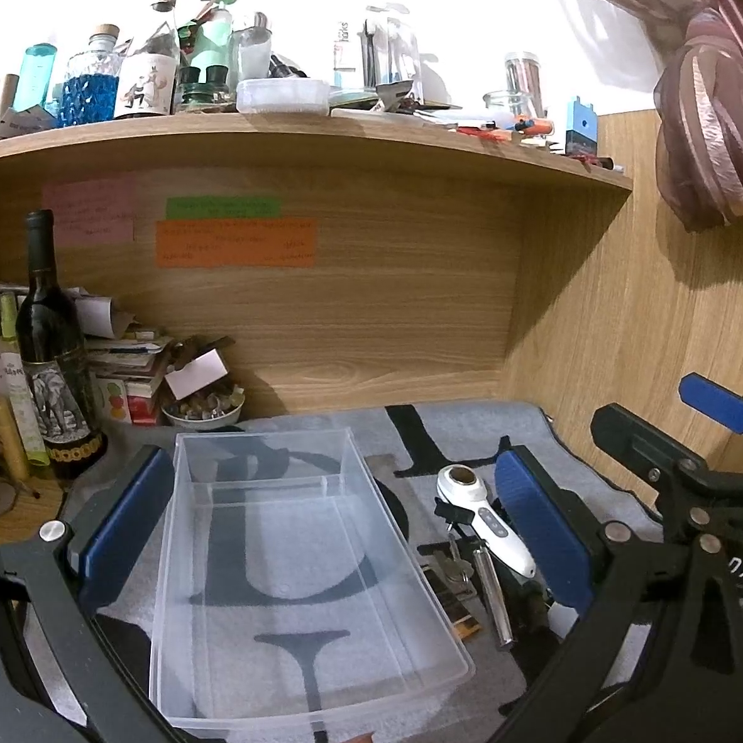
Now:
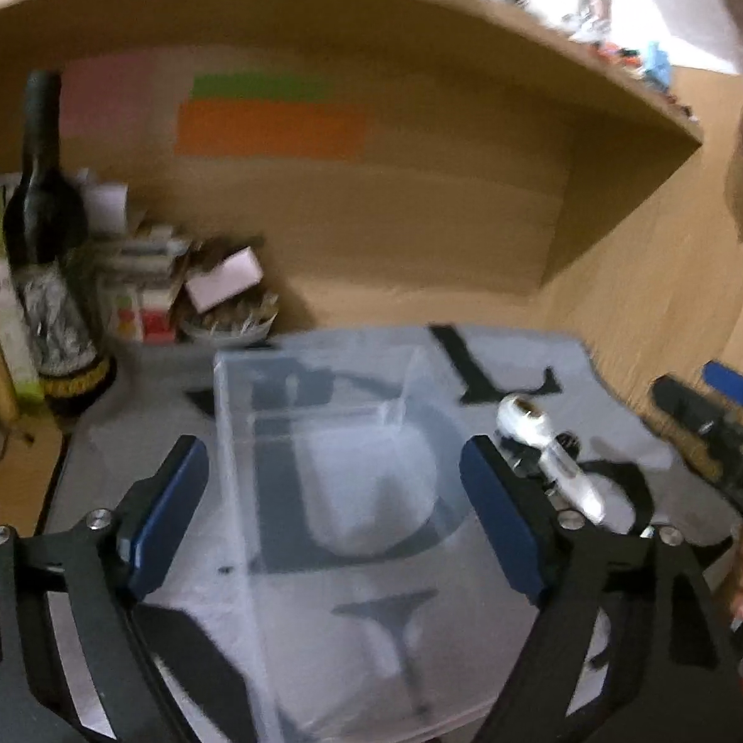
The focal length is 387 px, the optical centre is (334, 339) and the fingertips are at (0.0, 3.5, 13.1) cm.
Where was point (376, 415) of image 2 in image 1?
[320, 487]
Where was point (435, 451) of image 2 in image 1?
[370, 517]
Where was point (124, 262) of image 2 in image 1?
[113, 359]
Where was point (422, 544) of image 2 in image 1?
[342, 593]
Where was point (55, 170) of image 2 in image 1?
[54, 287]
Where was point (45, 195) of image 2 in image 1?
[46, 307]
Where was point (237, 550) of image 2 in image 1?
[186, 587]
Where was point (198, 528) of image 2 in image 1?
[159, 568]
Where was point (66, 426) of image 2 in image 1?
[66, 487]
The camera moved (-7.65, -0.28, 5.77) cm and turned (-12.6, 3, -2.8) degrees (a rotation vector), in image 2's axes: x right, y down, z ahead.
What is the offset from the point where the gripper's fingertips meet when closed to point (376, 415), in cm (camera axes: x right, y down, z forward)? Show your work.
Same point in image 1: (320, 487)
Lens distortion: small
Without the rotation = (320, 487) rotated by (12.6, -3, 2.8) degrees = (296, 395)
Shift in x = 296 - 376 = -80 px
Pixels from centre = 296 - 334 = -38 px
Depth = (focal length × move right - pixels from centre × move ahead) / shift = (387 × (-7.65) - (-38) × 5.77) / (-80) = (-2960.55 - (-219.26)) / (-80) = -2741.29 / (-80) = 34.3 cm
Right of the camera = (x - centre x) × depth / focal length = (376 - 334) × 34.3 / 387 = 3.7 cm
Down from the camera = (y - centre y) × depth / focal length = (415 - 339) × 34.3 / 387 = 6.7 cm
From the fingertips = (right, down, depth) - fingertips = (3.7, 6.7, 34.3) - (0.0, 3.5, 13.1) = (3.7, 3.2, 21.2) cm
Would closing now pinch that exact spot? no
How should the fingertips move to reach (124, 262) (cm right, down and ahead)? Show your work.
Same point in image 1: (113, 359)
Lens distortion: too large to triangulate
Estimated depth ≈ 28.9 cm
Right of the camera ≈ -17.8 cm
Down from the camera ≈ -6.6 cm
From the fingertips = (right, down, depth) - fingertips = (-17.8, -6.6, 28.9) - (0.0, 3.5, 13.1) = (-17.8, -10.1, 15.8) cm
Would closing now pinch that exact spot? no
